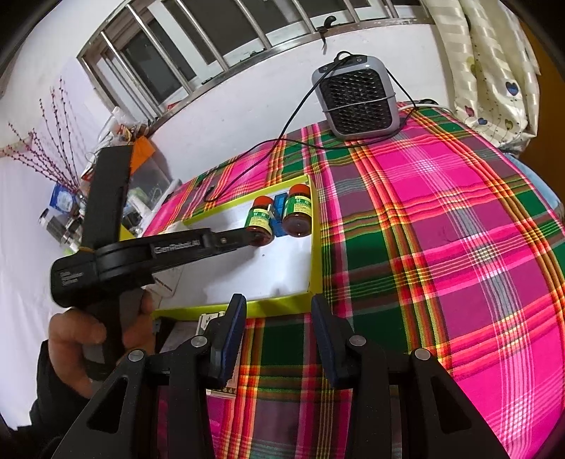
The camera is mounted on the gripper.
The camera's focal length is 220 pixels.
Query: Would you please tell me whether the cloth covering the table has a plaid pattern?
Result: Yes, the cloth covering the table has a plaid pattern.
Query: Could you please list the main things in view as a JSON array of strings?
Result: ["black gripper", "human hand", "white tray with a yellow-green rim", "two jars with red lids", "grey box-shaped device with a black grille", "black cable", "plaid tablecloth", "curtain", "window", "branches with pink buds"]
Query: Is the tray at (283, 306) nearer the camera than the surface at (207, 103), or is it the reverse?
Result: tray at (283, 306)
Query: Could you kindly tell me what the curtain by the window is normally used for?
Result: A curtain is normally used to block light and give privacy at a window.
